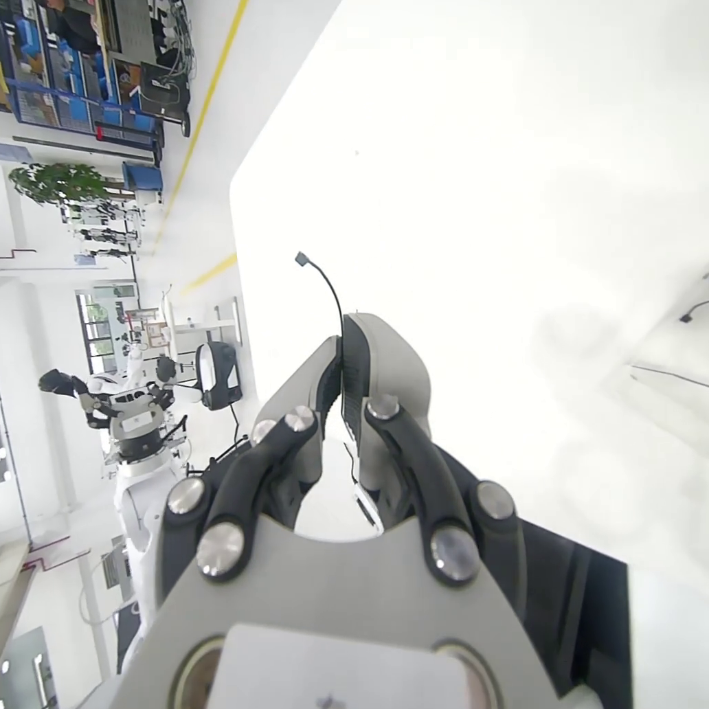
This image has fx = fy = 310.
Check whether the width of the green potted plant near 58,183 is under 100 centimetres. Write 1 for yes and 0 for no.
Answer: 1
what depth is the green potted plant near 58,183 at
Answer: 459.2 centimetres.
